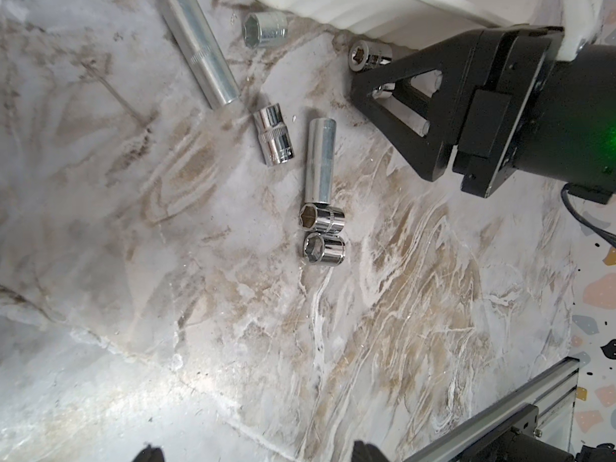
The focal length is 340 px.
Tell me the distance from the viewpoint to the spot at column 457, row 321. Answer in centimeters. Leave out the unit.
35.9
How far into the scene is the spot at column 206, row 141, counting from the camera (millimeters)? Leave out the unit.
178
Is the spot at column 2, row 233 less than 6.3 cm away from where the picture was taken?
No.
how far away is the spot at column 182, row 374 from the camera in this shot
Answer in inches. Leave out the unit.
6.6
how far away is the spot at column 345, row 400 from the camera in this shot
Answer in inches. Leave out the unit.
10.0
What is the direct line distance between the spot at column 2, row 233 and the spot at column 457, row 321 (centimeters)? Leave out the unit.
36.9
